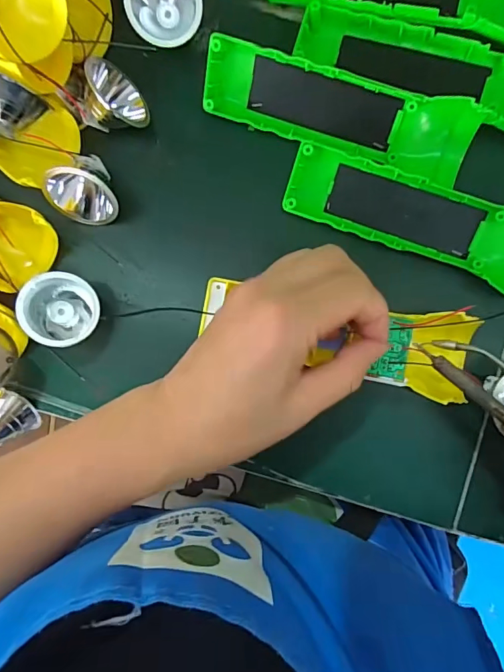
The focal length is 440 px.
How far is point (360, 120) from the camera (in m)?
0.245
